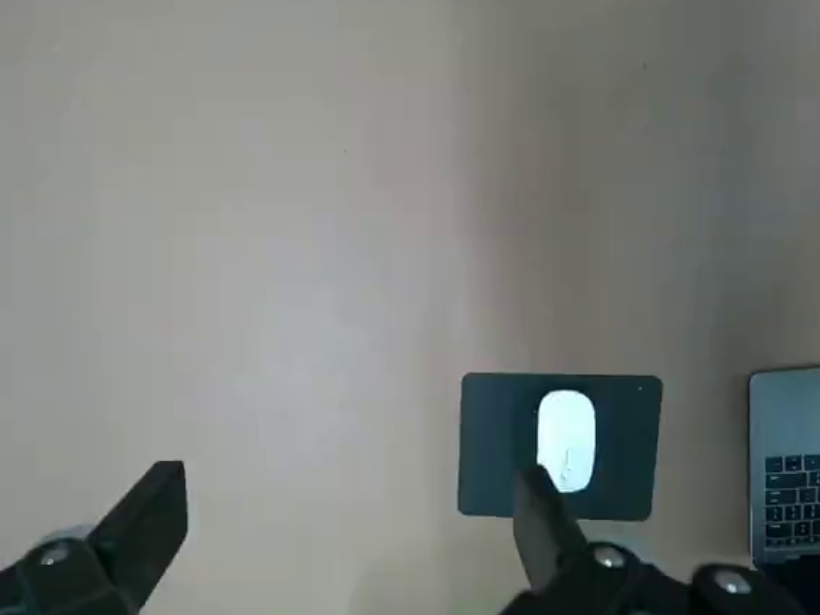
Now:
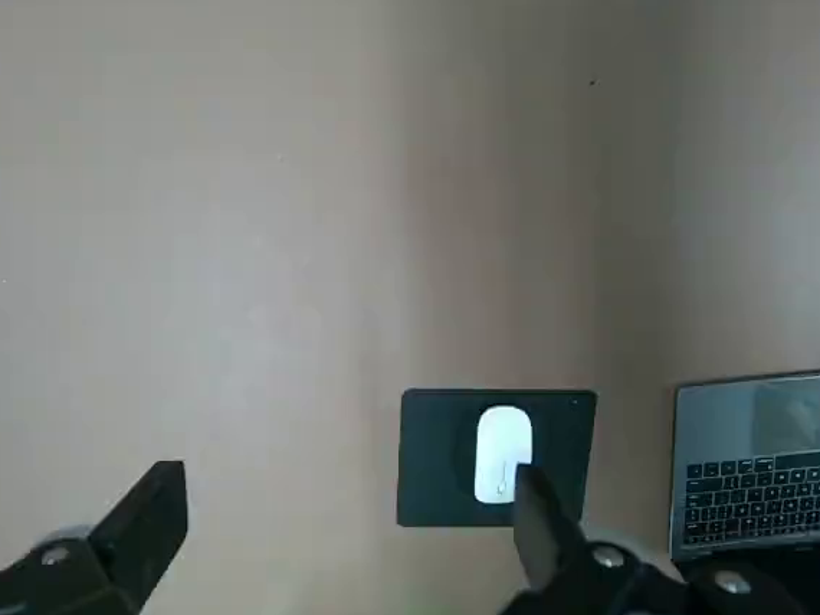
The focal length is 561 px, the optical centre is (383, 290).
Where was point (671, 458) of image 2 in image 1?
[746, 450]
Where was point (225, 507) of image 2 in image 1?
[290, 490]
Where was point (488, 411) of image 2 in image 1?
[549, 395]
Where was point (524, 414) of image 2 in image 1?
[587, 399]
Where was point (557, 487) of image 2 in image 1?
[624, 478]
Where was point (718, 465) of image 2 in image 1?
[801, 459]
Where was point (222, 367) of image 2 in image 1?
[288, 351]
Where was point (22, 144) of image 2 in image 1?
[115, 145]
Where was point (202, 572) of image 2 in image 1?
[267, 555]
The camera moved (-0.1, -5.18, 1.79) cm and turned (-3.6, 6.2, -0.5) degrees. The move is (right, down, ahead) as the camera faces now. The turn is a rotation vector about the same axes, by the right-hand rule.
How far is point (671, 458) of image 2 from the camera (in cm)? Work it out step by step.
In image 1: (746, 450)
Lens distortion: small
With the camera's turn undone = (746, 450) rotated by (3.6, -6.2, 0.5) degrees = (659, 407)
Parallax in y = 407 − 458 = -51 px
Pixels from centre = 407 − 290 = 117 px
Depth = (focal length × move down − pixels from centre × move ahead) ÷ parallax = (561 × (-5.18) − 117 × 1.79) ÷ (-51) = (-2905.98 − 209.43) ÷ (-51) = -3115.41 ÷ (-51) = 61.1 cm
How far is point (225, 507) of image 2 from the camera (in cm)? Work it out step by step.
In image 1: (290, 490)
Lens distortion: small
With the camera's turn undone = (290, 490) rotated by (3.6, -6.2, 0.5) degrees = (227, 454)
Parallax in y = 454 − 507 = -53 px
Pixels from centre = 454 − 290 = 164 px
Depth = (focal length × move down − pixels from centre × move ahead) ÷ parallax = (561 × (-5.18) − 164 × 1.79) ÷ (-53) = (-2905.98 − 293.56) ÷ (-53) = -3199.54 ÷ (-53) = 60.4 cm
